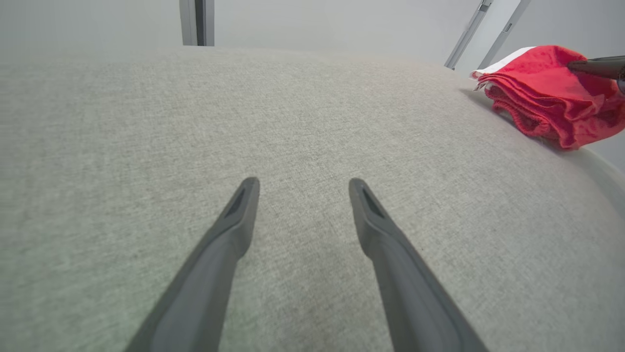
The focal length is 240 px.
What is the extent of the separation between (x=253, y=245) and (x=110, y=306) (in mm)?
52

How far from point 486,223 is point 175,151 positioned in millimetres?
194

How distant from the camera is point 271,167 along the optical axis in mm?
139

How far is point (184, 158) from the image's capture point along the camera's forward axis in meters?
0.129

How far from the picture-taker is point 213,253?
7.1 cm

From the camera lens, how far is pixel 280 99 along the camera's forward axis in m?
0.201

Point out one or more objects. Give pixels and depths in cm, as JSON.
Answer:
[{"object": "garment", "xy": [546, 98], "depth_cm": 27.1}]

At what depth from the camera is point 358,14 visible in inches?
27.08

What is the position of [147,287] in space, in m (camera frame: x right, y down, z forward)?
(-0.059, 0.042, 0.083)

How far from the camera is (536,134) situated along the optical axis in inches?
11.14

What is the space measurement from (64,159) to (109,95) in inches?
2.60

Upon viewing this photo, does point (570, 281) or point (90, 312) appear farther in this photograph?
point (570, 281)

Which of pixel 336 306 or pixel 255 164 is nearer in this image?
pixel 336 306

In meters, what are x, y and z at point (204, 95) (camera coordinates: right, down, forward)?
(-0.082, -0.055, 0.180)

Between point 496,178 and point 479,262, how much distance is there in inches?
3.82

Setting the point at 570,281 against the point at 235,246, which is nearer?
the point at 235,246

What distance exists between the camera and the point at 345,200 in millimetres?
134

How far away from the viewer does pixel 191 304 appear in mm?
59
